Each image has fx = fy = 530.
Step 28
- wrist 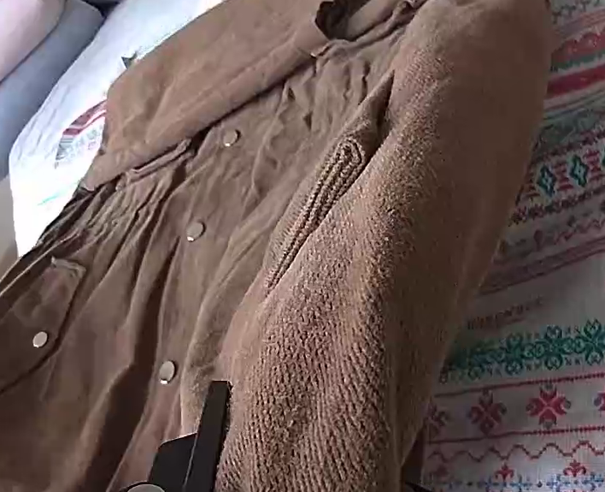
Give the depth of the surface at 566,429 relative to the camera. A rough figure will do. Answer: 19 centimeters
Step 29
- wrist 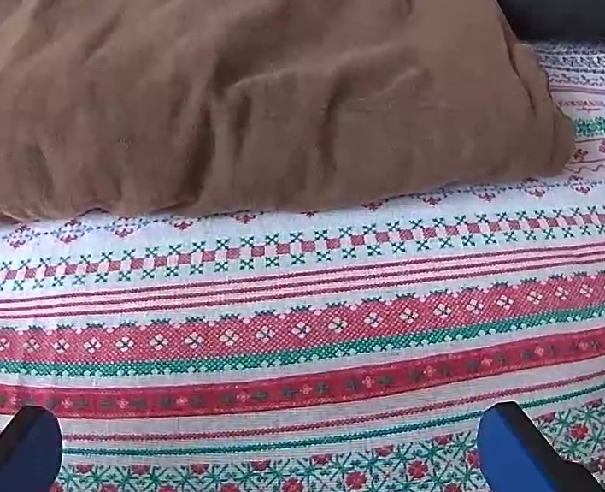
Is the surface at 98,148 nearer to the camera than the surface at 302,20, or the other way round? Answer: the surface at 98,148
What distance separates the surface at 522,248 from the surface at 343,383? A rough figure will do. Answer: 11 centimeters
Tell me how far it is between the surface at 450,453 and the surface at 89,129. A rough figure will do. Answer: 20 centimeters
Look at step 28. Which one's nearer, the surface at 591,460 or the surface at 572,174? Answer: the surface at 591,460
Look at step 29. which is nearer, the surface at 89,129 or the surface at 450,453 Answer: the surface at 450,453
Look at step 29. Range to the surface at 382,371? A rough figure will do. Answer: 20 centimeters
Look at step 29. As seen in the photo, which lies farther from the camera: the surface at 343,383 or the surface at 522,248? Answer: the surface at 522,248
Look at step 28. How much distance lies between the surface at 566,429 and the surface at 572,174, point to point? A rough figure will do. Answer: 13 centimeters
